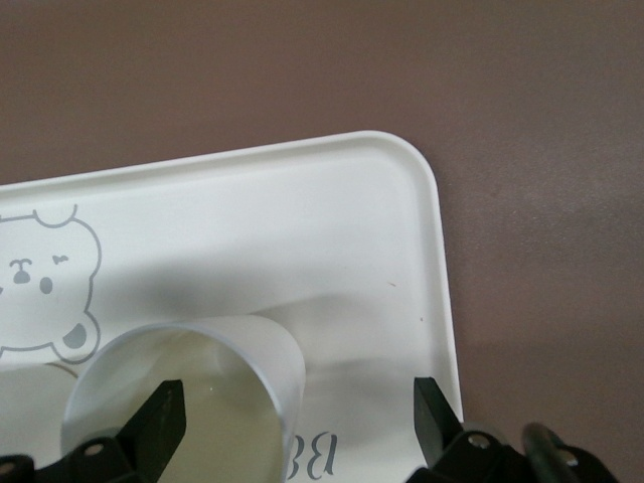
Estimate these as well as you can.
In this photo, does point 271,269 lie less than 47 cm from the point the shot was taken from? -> Yes.
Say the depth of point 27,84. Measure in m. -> It's 0.232 m away.
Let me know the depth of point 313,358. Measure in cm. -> About 20.1 cm.
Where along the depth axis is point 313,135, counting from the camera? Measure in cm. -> About 20.6 cm.
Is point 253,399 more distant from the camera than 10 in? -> No.
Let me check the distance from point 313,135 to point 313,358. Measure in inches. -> approx 4.6 in
